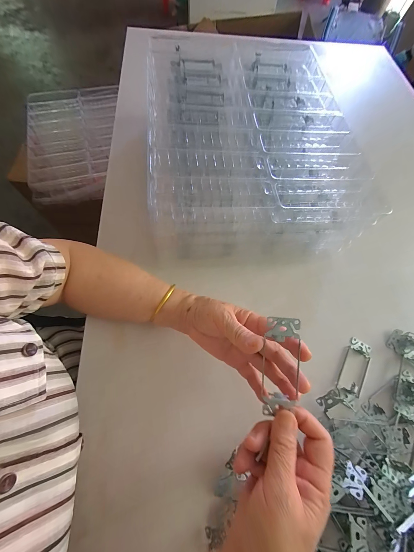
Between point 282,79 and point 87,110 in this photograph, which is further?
point 87,110

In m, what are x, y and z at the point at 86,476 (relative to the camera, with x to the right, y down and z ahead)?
(-0.154, 0.256, 0.278)

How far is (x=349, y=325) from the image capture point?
0.38 m

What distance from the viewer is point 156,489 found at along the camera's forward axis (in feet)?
0.92

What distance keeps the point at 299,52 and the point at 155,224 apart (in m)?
0.49

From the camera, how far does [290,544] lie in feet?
0.56

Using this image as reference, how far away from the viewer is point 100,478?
0.918ft

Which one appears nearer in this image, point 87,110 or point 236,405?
point 236,405

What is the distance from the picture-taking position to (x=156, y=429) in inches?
12.45

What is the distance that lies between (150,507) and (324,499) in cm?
21.2

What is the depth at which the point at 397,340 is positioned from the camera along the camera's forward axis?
371 mm

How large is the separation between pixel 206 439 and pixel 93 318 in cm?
24.8

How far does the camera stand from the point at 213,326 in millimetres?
272

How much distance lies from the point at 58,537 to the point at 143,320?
216 millimetres

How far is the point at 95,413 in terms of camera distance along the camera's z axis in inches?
12.35

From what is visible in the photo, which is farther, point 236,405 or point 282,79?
point 282,79

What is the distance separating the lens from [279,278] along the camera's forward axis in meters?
0.40

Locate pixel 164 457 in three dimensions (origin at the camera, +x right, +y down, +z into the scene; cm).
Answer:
(-5.8, 24.8, 30.0)

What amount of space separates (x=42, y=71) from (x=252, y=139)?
265.0 cm

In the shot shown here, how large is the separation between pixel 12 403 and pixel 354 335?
1.493 feet

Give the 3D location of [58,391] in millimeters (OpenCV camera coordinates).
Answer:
(-152, 119, 225)

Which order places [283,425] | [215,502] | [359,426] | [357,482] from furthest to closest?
1. [359,426]
2. [215,502]
3. [357,482]
4. [283,425]

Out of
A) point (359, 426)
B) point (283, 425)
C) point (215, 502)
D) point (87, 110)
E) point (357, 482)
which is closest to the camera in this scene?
point (283, 425)
